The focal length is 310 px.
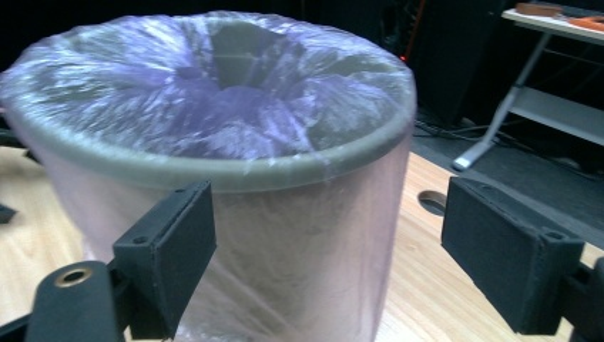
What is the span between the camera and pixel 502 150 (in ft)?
5.991

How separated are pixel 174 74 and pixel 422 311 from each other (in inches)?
11.47

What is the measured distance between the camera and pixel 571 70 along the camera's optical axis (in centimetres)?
154.2

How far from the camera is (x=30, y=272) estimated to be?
276 millimetres

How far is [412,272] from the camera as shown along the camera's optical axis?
1.047ft

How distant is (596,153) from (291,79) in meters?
2.147

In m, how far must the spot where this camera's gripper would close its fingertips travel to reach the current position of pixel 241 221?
0.040

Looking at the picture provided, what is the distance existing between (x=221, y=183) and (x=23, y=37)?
4.277 feet

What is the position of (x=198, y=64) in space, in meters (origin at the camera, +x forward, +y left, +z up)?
(0.256, 0.085, 0.088)

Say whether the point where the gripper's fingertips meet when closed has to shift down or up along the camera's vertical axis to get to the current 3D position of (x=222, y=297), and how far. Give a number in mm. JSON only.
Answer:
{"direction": "down", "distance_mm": 57}

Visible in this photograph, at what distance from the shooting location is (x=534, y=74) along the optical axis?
1614 mm

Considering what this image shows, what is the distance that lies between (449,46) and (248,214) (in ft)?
6.088

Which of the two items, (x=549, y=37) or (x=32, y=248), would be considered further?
(x=549, y=37)

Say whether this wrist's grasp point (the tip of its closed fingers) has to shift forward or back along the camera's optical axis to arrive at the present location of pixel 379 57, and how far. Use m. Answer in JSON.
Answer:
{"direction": "forward", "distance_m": 0.095}

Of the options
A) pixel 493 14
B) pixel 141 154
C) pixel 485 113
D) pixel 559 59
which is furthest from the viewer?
pixel 485 113

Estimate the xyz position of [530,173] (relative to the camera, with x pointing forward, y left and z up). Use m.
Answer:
(1.669, -1.245, -0.011)

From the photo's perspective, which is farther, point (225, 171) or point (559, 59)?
point (559, 59)

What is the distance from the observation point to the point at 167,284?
66 mm

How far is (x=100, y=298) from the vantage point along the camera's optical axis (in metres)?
0.052

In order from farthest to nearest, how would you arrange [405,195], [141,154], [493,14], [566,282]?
[493,14] → [405,195] → [141,154] → [566,282]

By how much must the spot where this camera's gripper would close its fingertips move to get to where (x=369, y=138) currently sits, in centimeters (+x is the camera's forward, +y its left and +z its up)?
(2.7, -2.2, 2.1)

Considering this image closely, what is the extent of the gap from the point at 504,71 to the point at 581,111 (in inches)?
15.61

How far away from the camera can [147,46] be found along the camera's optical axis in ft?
0.729

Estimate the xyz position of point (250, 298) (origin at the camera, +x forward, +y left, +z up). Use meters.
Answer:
(0.157, 0.026, -0.065)

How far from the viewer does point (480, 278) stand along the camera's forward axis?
0.265 ft

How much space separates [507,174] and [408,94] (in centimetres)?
179.5

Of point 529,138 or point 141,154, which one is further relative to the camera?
point 529,138
